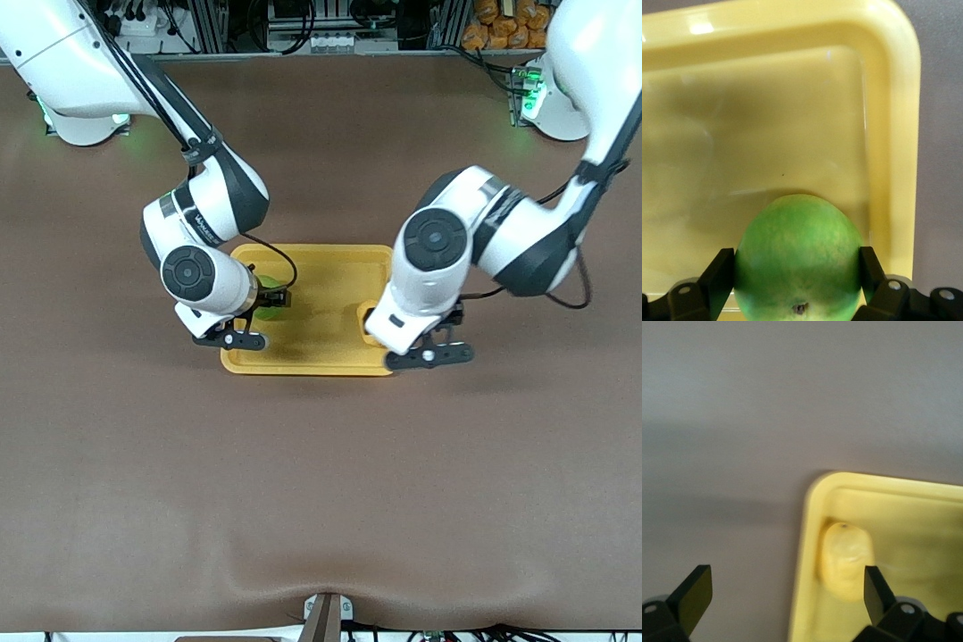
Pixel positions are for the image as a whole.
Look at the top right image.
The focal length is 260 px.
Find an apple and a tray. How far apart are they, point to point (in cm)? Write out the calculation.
Apple: pixel (798, 254), depth ≈ 13.1 cm
Tray: pixel (893, 133), depth ≈ 12.9 cm
Offset in the image plane ≈ 7.7 cm
Depth offset = 13.1 − 12.9 = 0.2 cm
Straight-line distance = √(offset in the image plane² + depth offset²) = √(7.7² + 0.2²) = 7.7 cm
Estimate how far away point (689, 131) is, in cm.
16.8
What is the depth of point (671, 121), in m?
0.166
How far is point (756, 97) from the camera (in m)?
0.154
